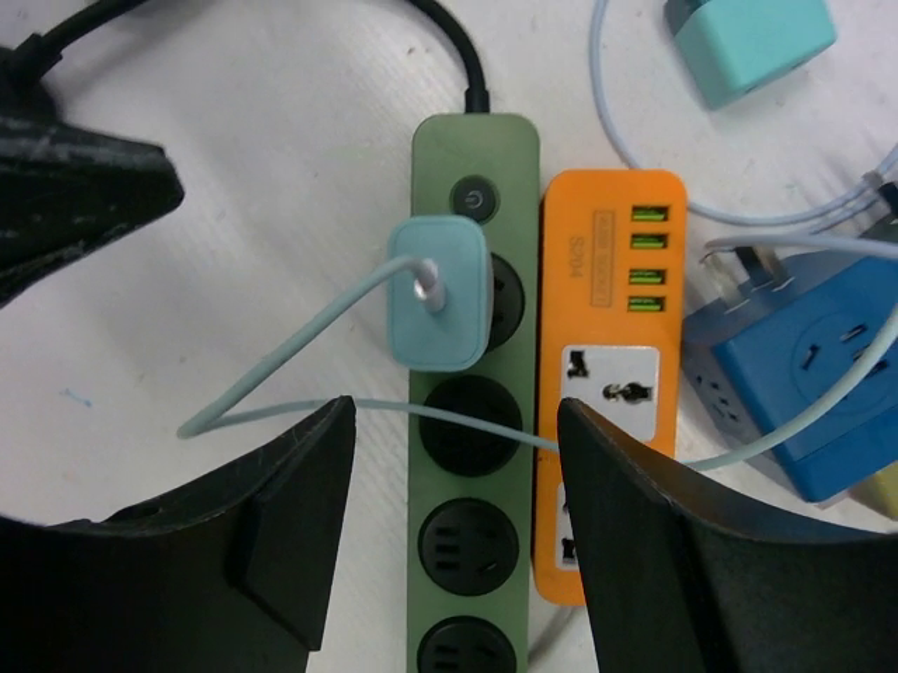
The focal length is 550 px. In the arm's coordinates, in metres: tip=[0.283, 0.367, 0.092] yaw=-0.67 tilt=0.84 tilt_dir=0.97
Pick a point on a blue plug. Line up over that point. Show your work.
Blue plug: at (444, 340)
Going straight down, the gripper lands at: (465, 391)
Error right in the picture ≈ -0.004 m
Error up in the picture ≈ 0.019 m
Picture right, in the arm's axes = (cos(yaw), sin(yaw)) = (cos(-0.67), sin(-0.67)) = (0.784, -0.621)
Picture up, in the arm's axes = (-sin(yaw), cos(yaw)) = (0.621, 0.784)
Move = error right · picture right + error up · picture up = -0.004 · (0.784, -0.621) + 0.019 · (0.621, 0.784) = (0.009, 0.017) m
New position = tip + move = (0.283, 0.367) + (0.009, 0.017) = (0.292, 0.384) m
Distance to move = √(0.009² + 0.017²) = 0.019 m
Lined up to begin with (within 0.02 m)? 0.019 < 0.02, so yes
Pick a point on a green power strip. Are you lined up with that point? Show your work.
Green power strip: at (474, 161)
Going straight down, the gripper lands at: (465, 391)
Error right in the picture ≈ 0.003 m
Error up in the picture ≈ 0.080 m
Picture right, in the arm's axes = (cos(yaw), sin(yaw)) = (cos(-0.67), sin(-0.67)) = (0.784, -0.621)
Picture up, in the arm's axes = (-sin(yaw), cos(yaw)) = (0.621, 0.784)
Move = error right · picture right + error up · picture up = 0.003 · (0.784, -0.621) + 0.080 · (0.621, 0.784) = (0.052, 0.061) m
New position = tip + move = (0.283, 0.367) + (0.052, 0.061) = (0.335, 0.428) m
Distance to move = √(0.052² + 0.061²) = 0.080 m
Lined up (within 0.02 m)? 0.080 ≥ 0.02, so no
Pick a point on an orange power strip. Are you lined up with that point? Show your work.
Orange power strip: at (612, 223)
Going straight down, the gripper lands at: (465, 391)
Error right in the picture ≈ 0.049 m
Error up in the picture ≈ 0.058 m
Picture right, in the arm's axes = (cos(yaw), sin(yaw)) = (cos(-0.67), sin(-0.67)) = (0.784, -0.621)
Picture up, in the arm's axes = (-sin(yaw), cos(yaw)) = (0.621, 0.784)
Move = error right · picture right + error up · picture up = 0.049 · (0.784, -0.621) + 0.058 · (0.621, 0.784) = (0.074, 0.015) m
New position = tip + move = (0.283, 0.367) + (0.074, 0.015) = (0.357, 0.382) m
Distance to move = √(0.074² + 0.015²) = 0.076 m
Lined up (within 0.02 m)? 0.076 ≥ 0.02, so no
